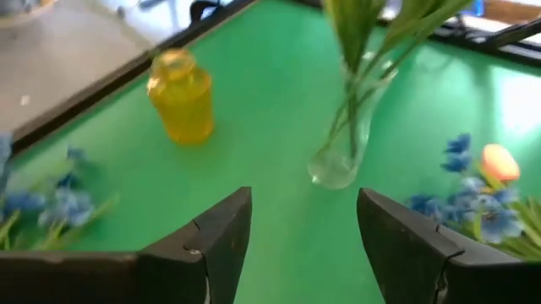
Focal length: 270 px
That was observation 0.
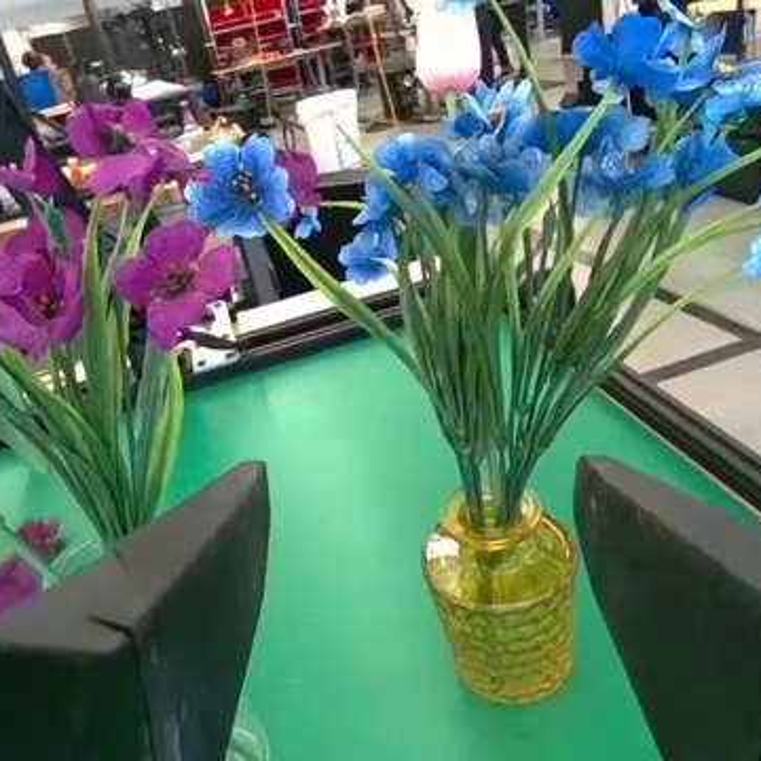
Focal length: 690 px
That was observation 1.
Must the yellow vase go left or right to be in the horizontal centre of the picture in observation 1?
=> Left.
